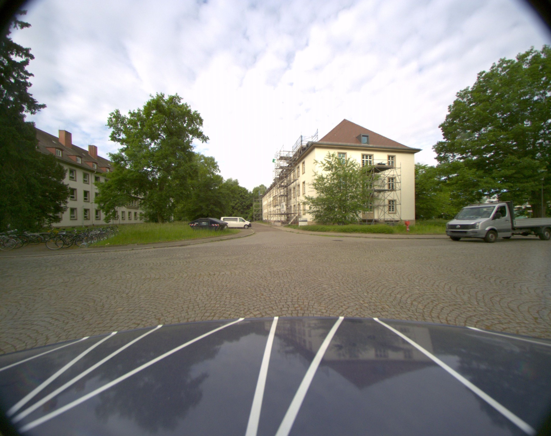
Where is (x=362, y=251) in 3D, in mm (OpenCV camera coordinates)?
(4219, 1535, 9482)

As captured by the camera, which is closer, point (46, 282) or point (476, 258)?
point (46, 282)

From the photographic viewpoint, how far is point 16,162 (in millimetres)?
15658

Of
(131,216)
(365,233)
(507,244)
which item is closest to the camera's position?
(507,244)

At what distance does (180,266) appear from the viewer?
6.91m

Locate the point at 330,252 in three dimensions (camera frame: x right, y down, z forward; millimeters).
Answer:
(2606, 1564, 9374)

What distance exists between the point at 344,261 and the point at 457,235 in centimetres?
948

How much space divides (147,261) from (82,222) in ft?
138

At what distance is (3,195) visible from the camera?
584 inches

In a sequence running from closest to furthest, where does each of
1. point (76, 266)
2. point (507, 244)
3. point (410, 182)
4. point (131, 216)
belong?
point (76, 266) → point (507, 244) → point (410, 182) → point (131, 216)

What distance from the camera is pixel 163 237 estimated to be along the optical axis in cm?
1439

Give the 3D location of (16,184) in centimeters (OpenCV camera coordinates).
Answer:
(-2073, -283, 1544)

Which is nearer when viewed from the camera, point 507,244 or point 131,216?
point 507,244

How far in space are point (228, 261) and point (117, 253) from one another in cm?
770

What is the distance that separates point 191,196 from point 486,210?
3591 centimetres

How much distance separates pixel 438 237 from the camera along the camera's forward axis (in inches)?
627

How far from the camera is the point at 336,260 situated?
7677mm

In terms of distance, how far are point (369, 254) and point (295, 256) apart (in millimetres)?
3447

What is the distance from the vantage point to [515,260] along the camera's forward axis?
747cm

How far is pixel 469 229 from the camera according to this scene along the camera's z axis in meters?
11.5

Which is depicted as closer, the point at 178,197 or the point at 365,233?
the point at 365,233

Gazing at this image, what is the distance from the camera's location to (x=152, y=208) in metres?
34.7

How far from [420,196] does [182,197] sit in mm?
45329
